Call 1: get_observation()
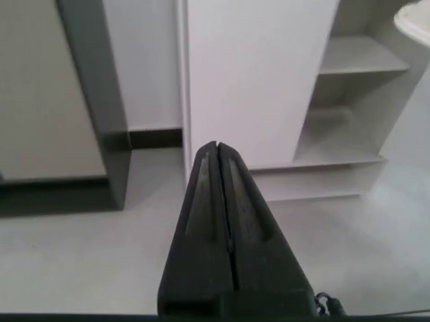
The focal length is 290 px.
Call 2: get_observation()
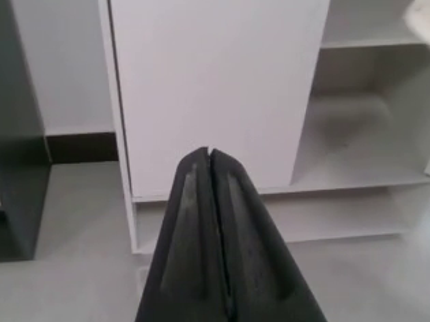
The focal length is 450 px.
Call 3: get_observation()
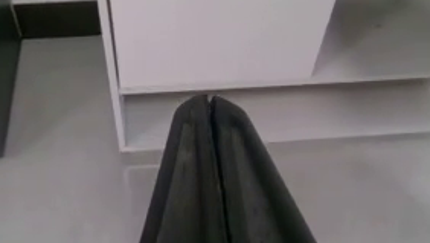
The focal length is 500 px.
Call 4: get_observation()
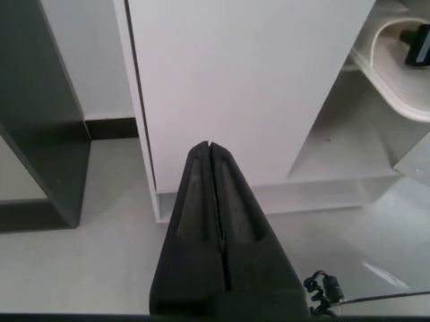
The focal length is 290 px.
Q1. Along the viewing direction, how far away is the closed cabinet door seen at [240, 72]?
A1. 330 mm.

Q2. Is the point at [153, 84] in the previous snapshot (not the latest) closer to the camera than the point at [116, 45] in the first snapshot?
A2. Yes.

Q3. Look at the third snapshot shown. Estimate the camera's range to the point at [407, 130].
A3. 730 mm.

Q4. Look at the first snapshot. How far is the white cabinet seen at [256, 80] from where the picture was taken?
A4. 528 mm.

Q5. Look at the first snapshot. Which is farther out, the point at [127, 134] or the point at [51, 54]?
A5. The point at [127, 134].

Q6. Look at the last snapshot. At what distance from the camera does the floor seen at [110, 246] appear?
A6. 570 mm.

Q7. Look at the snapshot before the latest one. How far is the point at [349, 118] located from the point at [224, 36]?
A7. 274 mm.

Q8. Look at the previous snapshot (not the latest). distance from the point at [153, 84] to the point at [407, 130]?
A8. 377 mm.

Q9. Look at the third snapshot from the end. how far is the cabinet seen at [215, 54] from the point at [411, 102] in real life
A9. 389 mm.

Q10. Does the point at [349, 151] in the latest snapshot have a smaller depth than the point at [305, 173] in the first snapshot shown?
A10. Yes.

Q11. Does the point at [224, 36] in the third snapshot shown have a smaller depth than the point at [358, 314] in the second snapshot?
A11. Yes.

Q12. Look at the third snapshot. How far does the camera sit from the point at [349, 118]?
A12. 729 mm.

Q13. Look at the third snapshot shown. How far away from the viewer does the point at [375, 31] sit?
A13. 680 mm.

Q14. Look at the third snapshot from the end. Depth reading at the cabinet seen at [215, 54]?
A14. 511 mm.

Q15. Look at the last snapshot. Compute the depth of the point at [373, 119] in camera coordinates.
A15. 634 mm.

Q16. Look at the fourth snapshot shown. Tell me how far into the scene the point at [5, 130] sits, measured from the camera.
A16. 340 mm.

